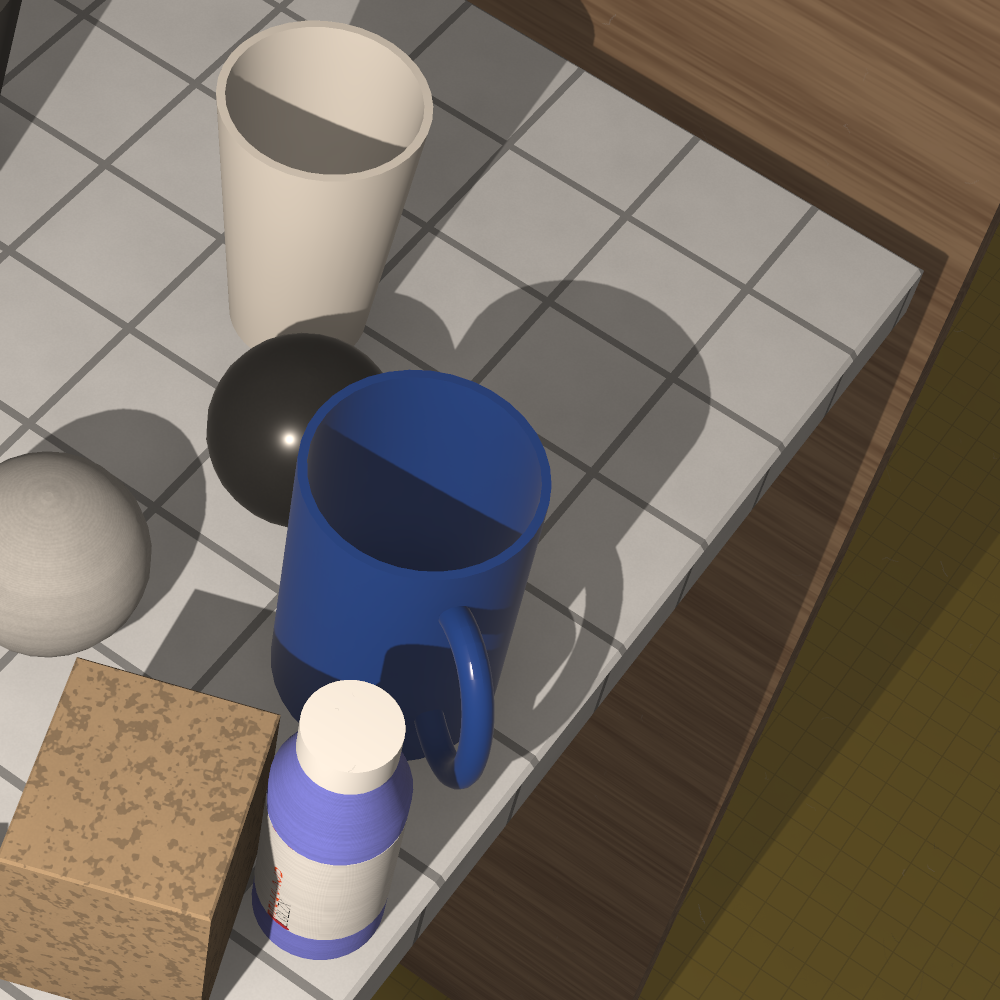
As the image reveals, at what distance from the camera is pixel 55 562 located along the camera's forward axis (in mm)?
801

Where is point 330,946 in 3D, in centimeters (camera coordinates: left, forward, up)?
(5.3, 79.5, -13.8)

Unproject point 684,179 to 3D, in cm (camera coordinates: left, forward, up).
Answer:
(-7.3, 101.3, 12.6)

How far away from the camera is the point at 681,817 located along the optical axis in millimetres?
1458

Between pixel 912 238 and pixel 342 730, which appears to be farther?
pixel 912 238

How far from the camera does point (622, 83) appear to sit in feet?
3.566

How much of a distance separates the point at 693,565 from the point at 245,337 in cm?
18.2

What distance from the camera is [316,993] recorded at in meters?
0.797

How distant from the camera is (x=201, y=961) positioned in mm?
739

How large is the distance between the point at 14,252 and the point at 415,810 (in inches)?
10.50

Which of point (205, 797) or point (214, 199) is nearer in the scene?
point (205, 797)

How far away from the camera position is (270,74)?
882 mm

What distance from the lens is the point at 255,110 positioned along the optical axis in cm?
88.9

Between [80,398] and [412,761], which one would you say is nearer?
[412,761]

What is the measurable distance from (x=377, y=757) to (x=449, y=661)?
84 millimetres

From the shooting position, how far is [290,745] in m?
0.743

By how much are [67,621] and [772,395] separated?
0.954 ft
